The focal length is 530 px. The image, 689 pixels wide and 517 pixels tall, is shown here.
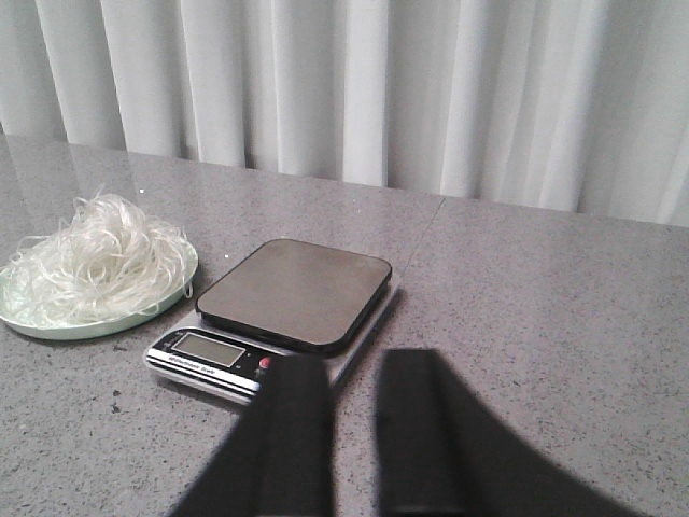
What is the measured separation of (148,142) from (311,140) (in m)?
0.301

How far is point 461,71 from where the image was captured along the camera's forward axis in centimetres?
67.8

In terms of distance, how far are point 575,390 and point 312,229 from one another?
13.79 inches

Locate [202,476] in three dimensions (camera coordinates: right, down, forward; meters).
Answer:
(-0.020, 0.033, 0.076)

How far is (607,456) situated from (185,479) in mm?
274

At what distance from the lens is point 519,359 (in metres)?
0.439

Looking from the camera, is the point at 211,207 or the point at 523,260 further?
the point at 211,207

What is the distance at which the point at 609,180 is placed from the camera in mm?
697

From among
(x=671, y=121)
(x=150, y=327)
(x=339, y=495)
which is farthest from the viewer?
(x=671, y=121)

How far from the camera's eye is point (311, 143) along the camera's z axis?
2.700 feet

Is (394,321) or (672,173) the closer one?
(394,321)

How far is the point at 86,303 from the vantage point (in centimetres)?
45.7

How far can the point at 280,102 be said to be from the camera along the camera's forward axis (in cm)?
78.0

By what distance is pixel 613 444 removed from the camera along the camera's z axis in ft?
1.188

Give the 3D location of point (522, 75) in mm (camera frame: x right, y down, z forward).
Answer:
(229, -215, 675)

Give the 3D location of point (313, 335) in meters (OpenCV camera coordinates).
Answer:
(-0.021, 0.069, 0.408)

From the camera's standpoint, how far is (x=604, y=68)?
24.93 inches

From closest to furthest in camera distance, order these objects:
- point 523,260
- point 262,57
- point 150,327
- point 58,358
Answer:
point 58,358 → point 150,327 → point 523,260 → point 262,57

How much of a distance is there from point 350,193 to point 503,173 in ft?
0.703

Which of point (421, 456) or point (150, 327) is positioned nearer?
point (421, 456)

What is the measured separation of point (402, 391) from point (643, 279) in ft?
1.783

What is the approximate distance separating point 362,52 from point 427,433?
69.7 cm

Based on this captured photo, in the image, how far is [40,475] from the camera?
1.111 feet
